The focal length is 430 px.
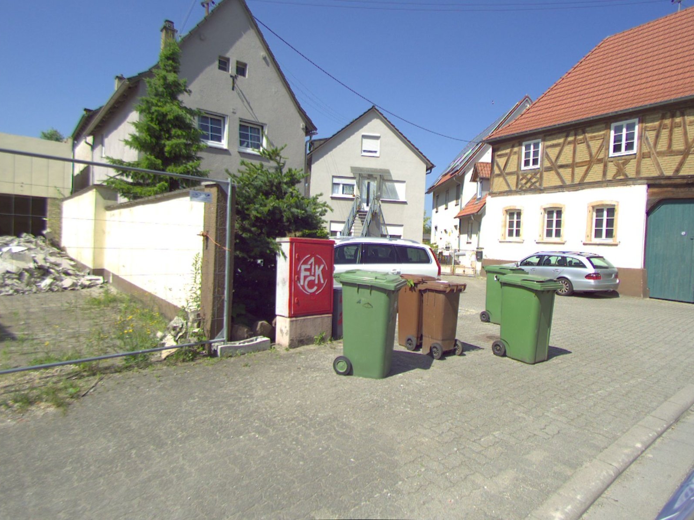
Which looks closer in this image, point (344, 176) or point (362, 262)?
point (362, 262)

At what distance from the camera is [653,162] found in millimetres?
14359

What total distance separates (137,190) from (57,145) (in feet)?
36.1

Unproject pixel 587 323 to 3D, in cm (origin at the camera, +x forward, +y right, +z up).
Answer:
(847, 483, -123)

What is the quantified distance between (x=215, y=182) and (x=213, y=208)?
1.06 feet

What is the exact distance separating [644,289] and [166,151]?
50.8 feet

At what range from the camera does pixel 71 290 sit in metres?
9.53

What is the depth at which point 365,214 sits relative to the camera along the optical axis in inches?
1060

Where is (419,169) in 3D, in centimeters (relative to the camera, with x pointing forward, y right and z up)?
(2713, 464, 556)

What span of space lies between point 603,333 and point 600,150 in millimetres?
11104

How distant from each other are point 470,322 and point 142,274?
618 centimetres

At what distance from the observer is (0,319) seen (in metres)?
6.55

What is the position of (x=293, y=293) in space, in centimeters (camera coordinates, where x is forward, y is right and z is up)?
(550, -67, -41)

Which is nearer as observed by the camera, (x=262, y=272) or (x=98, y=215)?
(x=262, y=272)

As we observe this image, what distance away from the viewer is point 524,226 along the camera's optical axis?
1863 cm

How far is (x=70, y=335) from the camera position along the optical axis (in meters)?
5.68

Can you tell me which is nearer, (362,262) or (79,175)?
(362,262)

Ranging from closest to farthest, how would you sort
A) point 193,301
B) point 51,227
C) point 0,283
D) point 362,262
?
point 193,301 → point 362,262 → point 0,283 → point 51,227

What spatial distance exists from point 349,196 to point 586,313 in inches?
721

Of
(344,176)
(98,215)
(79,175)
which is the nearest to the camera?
(98,215)

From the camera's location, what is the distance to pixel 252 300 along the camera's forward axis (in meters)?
6.64

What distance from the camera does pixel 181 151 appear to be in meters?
10.7

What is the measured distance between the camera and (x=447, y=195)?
37.5m
